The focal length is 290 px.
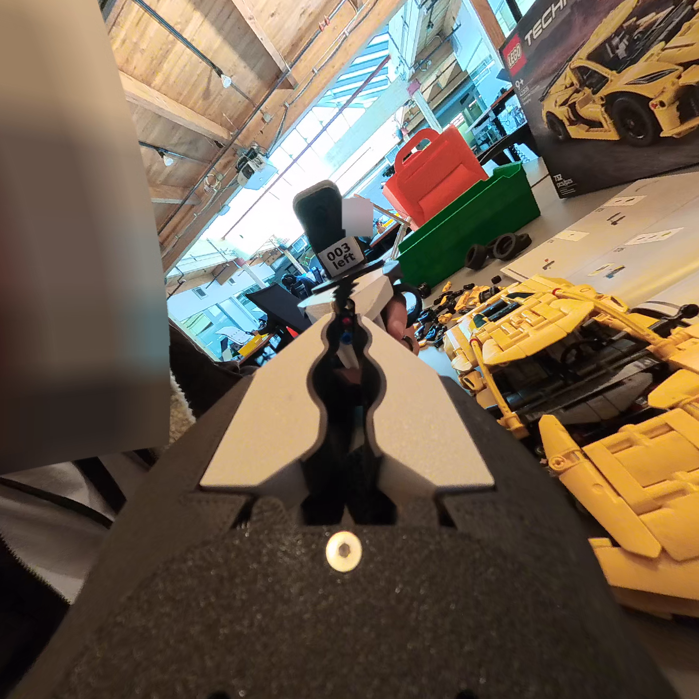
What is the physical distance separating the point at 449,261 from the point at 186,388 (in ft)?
1.759

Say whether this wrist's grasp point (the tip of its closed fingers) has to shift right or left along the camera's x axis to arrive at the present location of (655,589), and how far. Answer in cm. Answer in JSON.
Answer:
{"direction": "right", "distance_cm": 10.5}

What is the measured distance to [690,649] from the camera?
0.340ft

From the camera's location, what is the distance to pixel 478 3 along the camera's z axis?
3810 millimetres

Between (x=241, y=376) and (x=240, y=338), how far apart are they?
4039 mm

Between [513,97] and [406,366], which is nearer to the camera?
[406,366]

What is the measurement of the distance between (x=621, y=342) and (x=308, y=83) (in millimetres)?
5903

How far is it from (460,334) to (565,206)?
1.317 ft

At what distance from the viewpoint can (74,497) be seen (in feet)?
0.837

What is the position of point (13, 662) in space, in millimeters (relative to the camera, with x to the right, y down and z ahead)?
(-213, 198, 186)

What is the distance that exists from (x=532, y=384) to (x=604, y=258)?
21.7 centimetres

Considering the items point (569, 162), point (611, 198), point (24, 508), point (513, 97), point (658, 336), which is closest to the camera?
point (658, 336)

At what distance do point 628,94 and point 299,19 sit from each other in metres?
5.320

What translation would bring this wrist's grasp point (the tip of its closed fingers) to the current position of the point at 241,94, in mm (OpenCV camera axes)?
(-1531, -3596, 3995)

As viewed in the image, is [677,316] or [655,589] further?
[677,316]

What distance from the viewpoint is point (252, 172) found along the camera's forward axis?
440.5 centimetres

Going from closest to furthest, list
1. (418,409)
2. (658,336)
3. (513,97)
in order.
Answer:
(418,409) < (658,336) < (513,97)

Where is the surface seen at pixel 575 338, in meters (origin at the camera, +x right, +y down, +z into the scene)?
(0.156, -0.007, 0.203)

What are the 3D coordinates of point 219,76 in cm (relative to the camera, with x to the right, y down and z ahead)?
(-161.1, -338.2, 362.9)

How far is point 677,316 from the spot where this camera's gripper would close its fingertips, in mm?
175

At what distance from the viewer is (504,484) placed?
64 mm

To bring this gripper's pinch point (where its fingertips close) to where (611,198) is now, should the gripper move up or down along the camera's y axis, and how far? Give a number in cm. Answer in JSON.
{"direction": "up", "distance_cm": 18.9}

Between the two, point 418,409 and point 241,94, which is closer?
point 418,409

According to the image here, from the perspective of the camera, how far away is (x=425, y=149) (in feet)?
3.308

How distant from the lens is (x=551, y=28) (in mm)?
376

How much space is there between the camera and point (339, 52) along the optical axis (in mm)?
4275

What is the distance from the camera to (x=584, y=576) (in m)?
0.050
